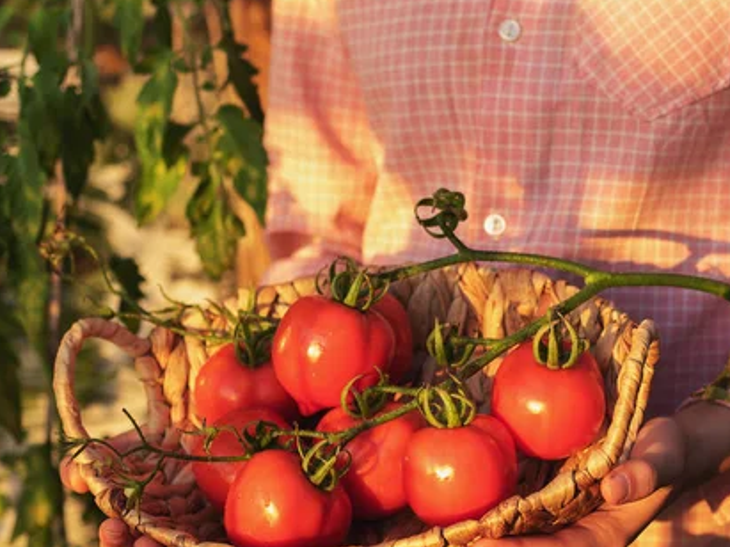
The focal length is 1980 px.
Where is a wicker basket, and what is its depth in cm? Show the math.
Position in the image: (396, 537)
Opposite edges: (87, 478), (647, 393)
Size in pixels = √((647 − 87)² + (478 − 393)²) = 566 px
Real size ≈ 31.1 cm
Distance = focal length × real size / size in pixels = 1980 × 31.1 / 566 = 108.8 cm
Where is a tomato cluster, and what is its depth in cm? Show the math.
Position in the image: (384, 450)
Opposite edges: (185, 443), (604, 411)
Size in pixels = √((604 − 185)² + (443 − 411)²) = 420 px
Real size ≈ 23.2 cm
Distance = focal length × real size / size in pixels = 1980 × 23.2 / 420 = 109.4 cm
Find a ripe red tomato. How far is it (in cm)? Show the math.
Position in the image: (283, 507)
Opposite edges: (228, 494), (349, 524)
Size in pixels = √((349 − 228)² + (524 − 494)²) = 125 px
Real size ≈ 6.6 cm
Distance = focal length × real size / size in pixels = 1980 × 6.6 / 125 = 104.5 cm
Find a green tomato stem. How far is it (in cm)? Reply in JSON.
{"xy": [594, 290], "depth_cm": 111.4}
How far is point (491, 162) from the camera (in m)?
1.231
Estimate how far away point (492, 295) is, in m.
1.176
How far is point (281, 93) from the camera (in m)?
1.383
